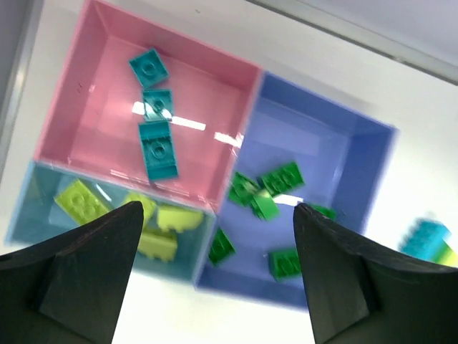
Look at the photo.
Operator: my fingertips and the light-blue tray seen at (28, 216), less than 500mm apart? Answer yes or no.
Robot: Yes.
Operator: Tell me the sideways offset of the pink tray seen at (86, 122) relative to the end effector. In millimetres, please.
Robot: 147mm left.
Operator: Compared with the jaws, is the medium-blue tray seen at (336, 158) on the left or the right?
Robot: Right.
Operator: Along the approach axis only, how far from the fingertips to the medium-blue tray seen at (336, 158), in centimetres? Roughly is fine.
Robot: 17cm.
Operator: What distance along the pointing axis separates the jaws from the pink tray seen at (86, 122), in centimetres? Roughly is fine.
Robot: 15cm.
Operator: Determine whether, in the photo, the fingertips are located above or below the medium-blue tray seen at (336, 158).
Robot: Below.
